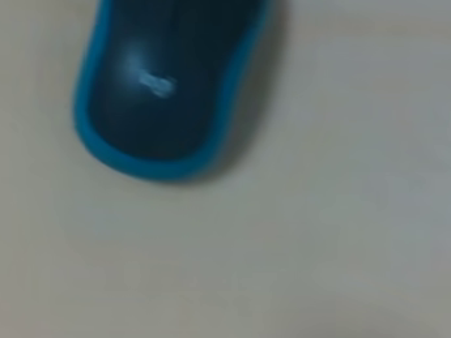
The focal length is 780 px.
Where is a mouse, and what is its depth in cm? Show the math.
Position in the image: (184, 0)
Edge pixels: (94, 25), (246, 64)
Size in pixels = √((246 - 94)² + (64 - 25)²) = 157 px
Physical size ≈ 5.5 cm
Distance = focal length · physical size / size in pixels = 780 · 5.5 / 157 = 27.3 cm
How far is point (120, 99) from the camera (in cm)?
26.5
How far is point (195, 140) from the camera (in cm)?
27.0
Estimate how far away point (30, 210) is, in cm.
30.0
